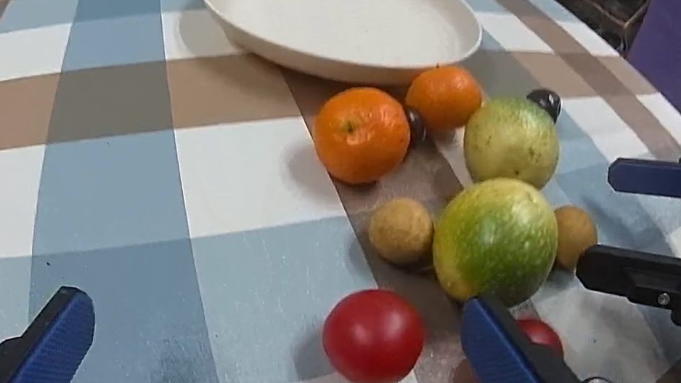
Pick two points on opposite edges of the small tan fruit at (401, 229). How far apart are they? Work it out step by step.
True span ≈ 2.6 cm
Edge pixels: (394, 263), (408, 198)
Span in the image = √((408 − 394)² + (263 − 198)²) = 66 px
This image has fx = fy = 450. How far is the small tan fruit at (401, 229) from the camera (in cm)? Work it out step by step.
Distance from the camera = focal length × true span / span in the image = 450 × 2.6 / 66 = 17.7 cm
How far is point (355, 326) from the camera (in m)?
0.133
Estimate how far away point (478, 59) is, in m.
0.321
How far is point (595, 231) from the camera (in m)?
0.178
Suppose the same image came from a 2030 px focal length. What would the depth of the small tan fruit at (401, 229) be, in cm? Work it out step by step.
Distance from the camera = focal length × true span / span in the image = 2030 × 2.6 / 66 = 80.0 cm
